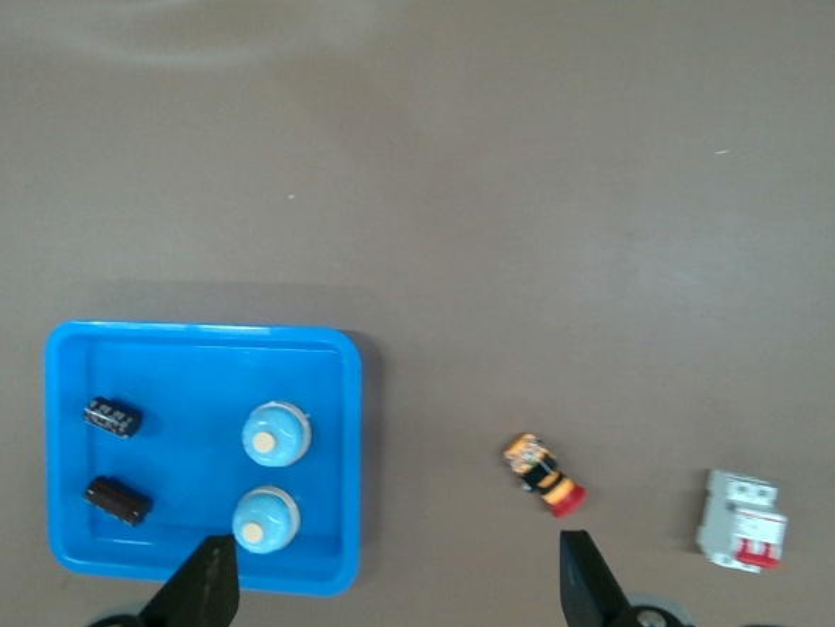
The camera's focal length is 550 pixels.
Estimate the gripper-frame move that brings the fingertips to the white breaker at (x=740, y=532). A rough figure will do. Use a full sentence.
The hand-frame displacement from the fingertips to the white breaker at (x=740, y=532) is 26 cm to the right, 13 cm down and 27 cm forward.
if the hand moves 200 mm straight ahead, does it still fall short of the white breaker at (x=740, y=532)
Yep
